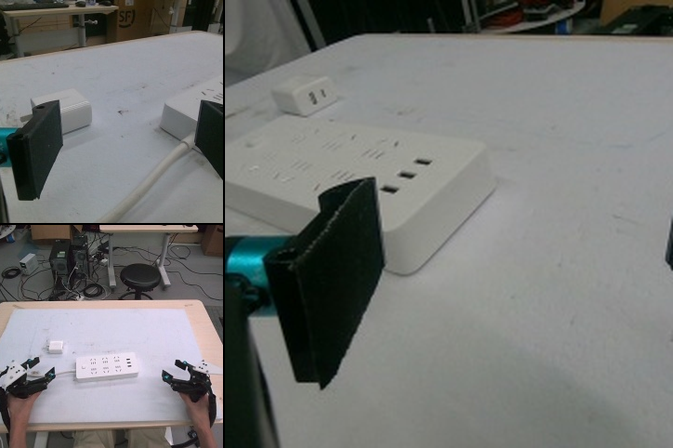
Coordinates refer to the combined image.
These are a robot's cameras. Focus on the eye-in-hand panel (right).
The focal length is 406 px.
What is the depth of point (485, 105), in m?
0.351
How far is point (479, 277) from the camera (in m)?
0.193
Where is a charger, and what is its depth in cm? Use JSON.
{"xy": [306, 92], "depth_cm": 41.2}
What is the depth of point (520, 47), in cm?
46.3
